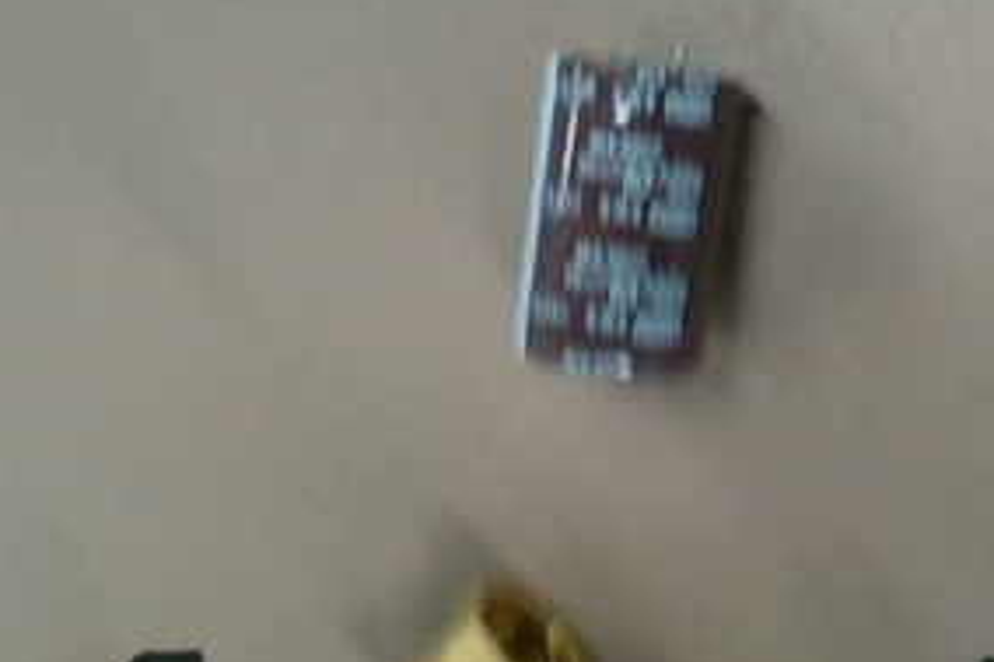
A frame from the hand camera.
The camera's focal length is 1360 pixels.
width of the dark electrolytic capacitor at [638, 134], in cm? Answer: 2.9 cm.
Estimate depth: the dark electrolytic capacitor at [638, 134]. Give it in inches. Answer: 7.8 in.
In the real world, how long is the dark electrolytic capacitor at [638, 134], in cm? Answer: 4.7 cm.
